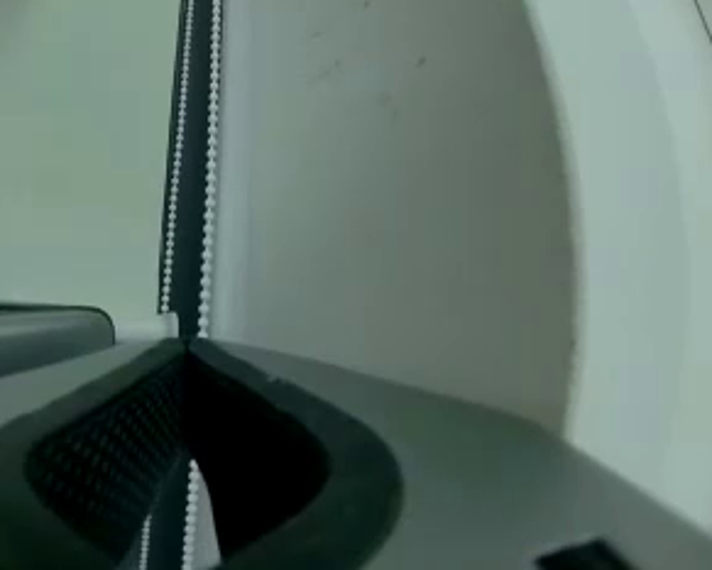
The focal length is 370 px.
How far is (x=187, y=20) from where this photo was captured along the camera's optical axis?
0.198 meters

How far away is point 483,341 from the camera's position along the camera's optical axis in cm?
9.1

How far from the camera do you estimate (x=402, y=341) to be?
0.368 ft

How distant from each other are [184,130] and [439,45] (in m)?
0.194

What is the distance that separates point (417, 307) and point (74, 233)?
0.607 feet

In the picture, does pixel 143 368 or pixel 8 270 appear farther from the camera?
pixel 8 270

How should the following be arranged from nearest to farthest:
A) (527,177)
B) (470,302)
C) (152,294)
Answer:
(527,177) → (470,302) → (152,294)

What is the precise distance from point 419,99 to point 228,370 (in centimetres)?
8.1

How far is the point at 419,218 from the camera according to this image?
10.6 centimetres

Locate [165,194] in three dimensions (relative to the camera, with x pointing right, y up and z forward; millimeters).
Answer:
(-114, 52, 202)

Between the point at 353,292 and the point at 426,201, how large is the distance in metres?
0.038

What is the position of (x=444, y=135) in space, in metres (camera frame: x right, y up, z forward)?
(0.020, 0.030, 0.078)

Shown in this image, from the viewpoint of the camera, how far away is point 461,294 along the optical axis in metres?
0.096

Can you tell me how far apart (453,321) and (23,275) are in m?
0.210

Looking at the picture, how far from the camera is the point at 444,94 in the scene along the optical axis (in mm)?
76

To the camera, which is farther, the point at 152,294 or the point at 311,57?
the point at 152,294

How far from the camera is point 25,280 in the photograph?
0.155 meters

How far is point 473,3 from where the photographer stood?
8.0 cm

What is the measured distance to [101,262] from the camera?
0.181 metres

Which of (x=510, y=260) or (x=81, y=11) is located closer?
(x=510, y=260)

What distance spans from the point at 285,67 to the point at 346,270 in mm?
95

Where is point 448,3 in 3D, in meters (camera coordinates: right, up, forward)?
(0.025, 0.057, 0.070)

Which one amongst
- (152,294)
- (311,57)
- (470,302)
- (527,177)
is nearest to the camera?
(527,177)
